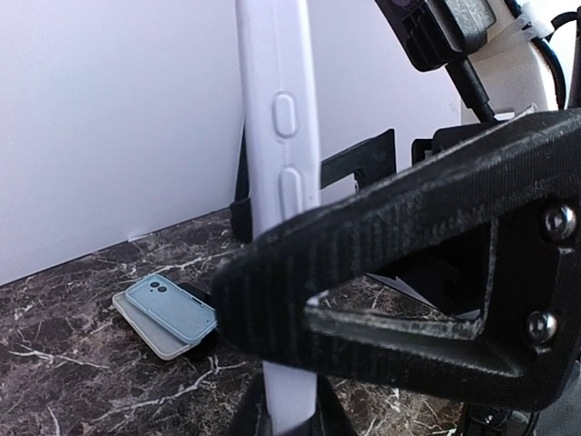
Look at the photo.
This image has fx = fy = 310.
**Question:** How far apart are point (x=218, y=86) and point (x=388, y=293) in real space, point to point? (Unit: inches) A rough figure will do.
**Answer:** ~24 inches.

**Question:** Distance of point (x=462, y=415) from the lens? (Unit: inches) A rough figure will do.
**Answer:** ~13 inches.

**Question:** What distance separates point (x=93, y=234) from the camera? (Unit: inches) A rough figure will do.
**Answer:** ~23 inches.

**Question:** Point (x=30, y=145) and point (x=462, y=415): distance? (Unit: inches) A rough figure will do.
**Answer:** ~32 inches.

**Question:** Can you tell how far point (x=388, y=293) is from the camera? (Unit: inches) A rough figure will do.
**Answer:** ~24 inches.

